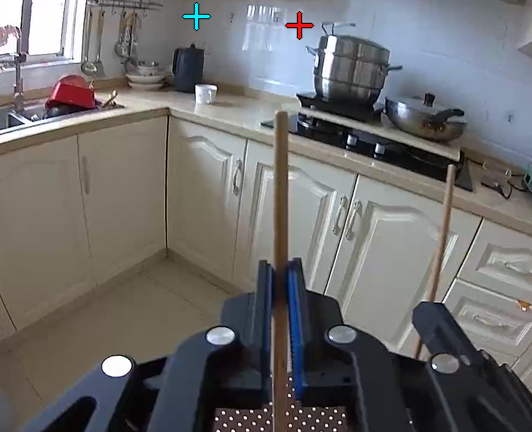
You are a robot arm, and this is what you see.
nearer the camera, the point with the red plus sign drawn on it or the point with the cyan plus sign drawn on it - the point with the red plus sign drawn on it
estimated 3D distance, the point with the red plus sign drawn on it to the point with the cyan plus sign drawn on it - 683 millimeters
